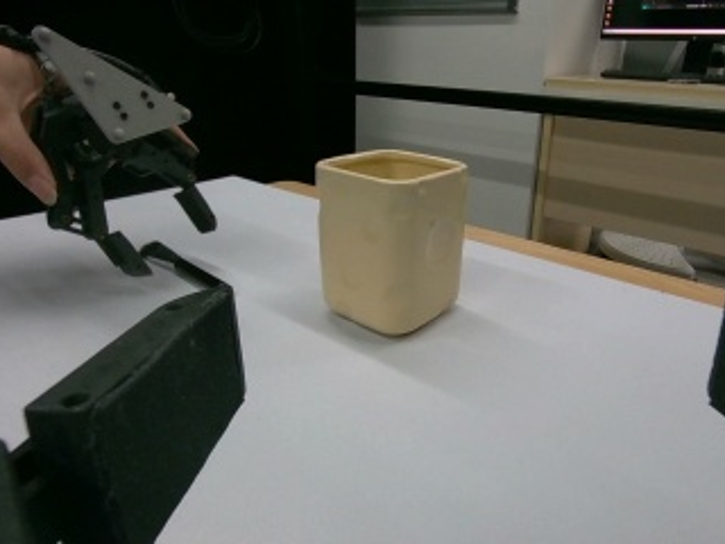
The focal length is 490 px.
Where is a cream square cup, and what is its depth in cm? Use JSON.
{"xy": [390, 189], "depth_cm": 28.5}
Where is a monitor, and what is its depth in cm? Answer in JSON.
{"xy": [701, 23], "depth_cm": 150.4}
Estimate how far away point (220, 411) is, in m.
0.08
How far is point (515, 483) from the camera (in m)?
0.22
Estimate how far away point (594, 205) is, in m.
1.49
